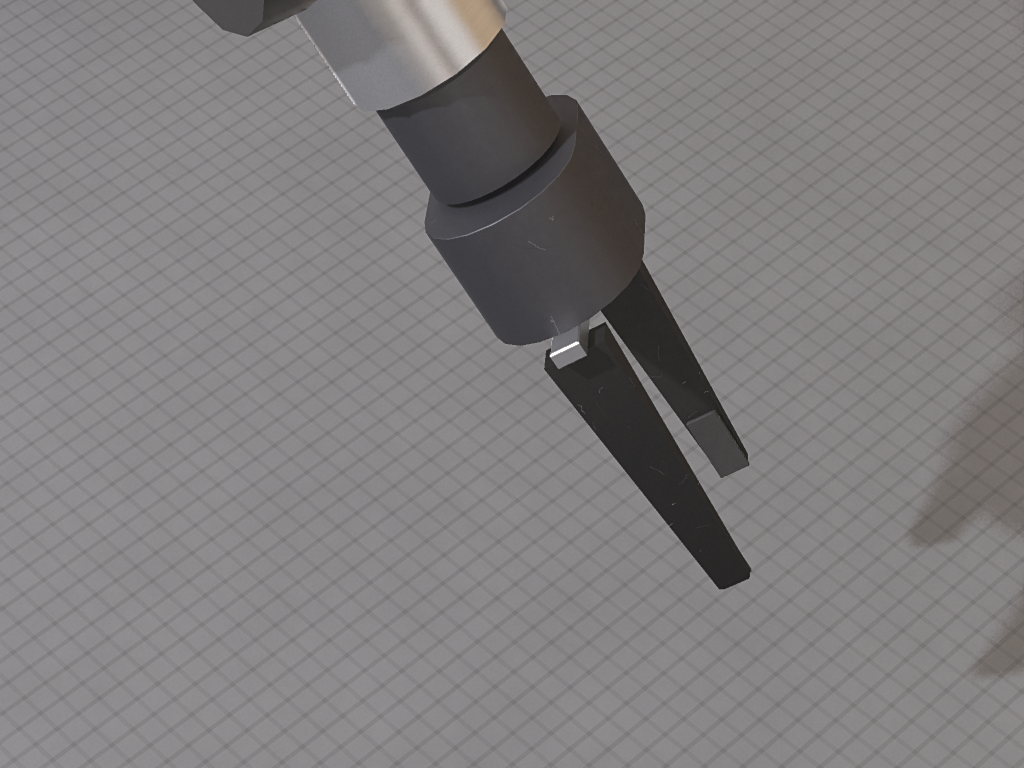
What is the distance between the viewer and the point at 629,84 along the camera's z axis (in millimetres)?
1249

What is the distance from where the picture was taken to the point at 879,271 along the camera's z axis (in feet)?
3.83

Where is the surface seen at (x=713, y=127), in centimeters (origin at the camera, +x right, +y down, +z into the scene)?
(8.8, -11.2, 122.9)

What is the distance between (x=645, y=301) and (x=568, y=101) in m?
0.09

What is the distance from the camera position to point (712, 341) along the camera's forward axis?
1.14 meters

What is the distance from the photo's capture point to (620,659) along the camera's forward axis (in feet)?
3.39

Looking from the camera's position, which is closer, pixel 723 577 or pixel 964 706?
pixel 723 577

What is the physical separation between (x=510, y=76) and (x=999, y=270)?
1.181 ft

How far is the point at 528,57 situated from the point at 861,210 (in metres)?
0.17

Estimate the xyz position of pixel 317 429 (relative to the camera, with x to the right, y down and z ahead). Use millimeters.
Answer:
(-77, 18, 1110)

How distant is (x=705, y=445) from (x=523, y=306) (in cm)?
13.3

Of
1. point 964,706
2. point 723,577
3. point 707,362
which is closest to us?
point 723,577

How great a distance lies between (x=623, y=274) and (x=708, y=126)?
354 mm

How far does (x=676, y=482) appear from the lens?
914mm

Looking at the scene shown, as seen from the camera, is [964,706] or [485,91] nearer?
[485,91]

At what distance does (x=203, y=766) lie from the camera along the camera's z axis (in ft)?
3.28

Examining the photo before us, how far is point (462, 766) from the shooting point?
1.00 meters

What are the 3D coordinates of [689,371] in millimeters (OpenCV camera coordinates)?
(62, -4, 978)

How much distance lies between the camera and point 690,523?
3.029 feet

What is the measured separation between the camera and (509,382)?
1.13 metres

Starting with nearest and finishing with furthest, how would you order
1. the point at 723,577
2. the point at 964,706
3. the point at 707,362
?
the point at 723,577, the point at 964,706, the point at 707,362

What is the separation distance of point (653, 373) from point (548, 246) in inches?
4.68

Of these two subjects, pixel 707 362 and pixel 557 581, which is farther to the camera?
pixel 707 362
